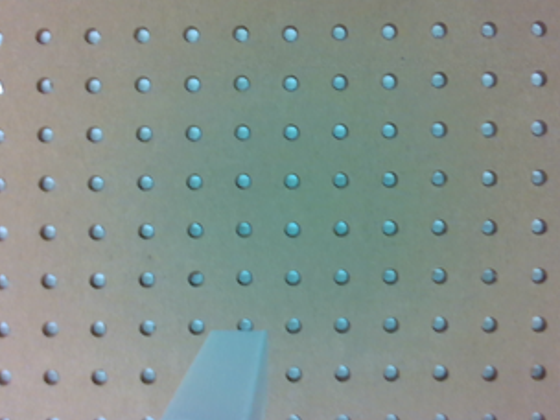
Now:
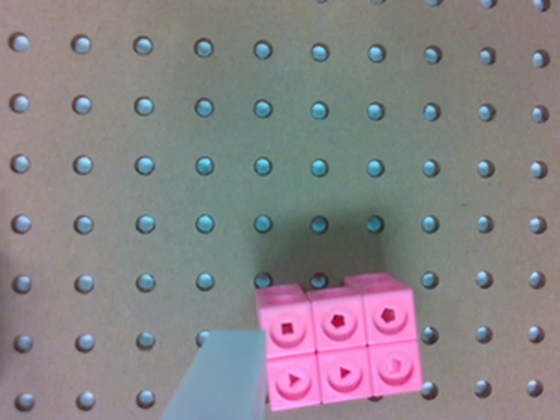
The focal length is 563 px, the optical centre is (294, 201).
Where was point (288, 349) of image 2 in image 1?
out of view
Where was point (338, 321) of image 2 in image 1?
out of view
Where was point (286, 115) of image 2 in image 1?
out of view
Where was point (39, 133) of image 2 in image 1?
out of view
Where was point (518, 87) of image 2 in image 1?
out of view
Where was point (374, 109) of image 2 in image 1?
out of view
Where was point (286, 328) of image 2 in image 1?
out of view
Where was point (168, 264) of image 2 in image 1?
out of view
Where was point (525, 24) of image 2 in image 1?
out of view
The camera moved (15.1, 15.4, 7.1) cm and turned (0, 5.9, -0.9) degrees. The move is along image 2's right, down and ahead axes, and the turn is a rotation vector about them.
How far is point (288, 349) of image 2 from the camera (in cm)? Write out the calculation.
Match in image 1: out of view, so can't triangulate
Depth ≈ 19.7 cm
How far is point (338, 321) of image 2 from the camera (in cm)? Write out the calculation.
Match in image 1: out of view, so can't triangulate
Depth ≈ 20.4 cm
